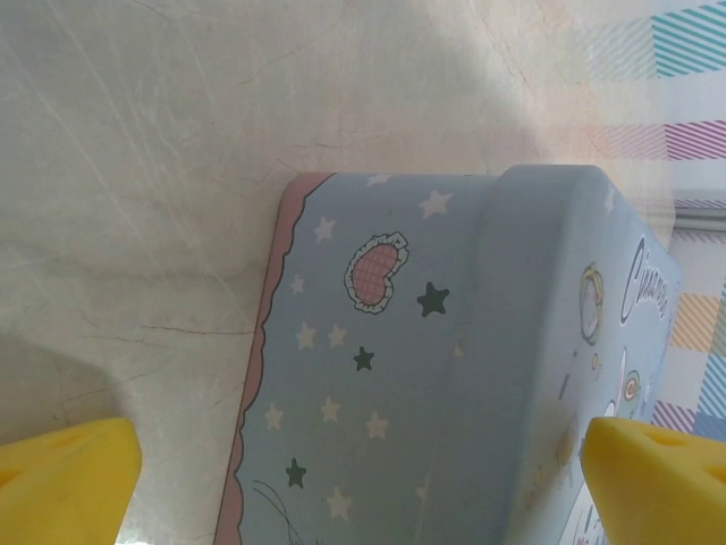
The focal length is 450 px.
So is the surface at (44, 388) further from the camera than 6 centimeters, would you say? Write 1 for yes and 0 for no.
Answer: 1
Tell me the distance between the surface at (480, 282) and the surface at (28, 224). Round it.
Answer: 8 centimeters
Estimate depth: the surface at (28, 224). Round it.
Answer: 8 centimeters
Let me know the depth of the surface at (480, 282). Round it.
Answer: 8 centimeters
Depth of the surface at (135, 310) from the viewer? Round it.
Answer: 10 centimeters
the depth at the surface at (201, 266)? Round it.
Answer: 11 centimeters
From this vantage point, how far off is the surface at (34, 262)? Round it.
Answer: 8 centimeters
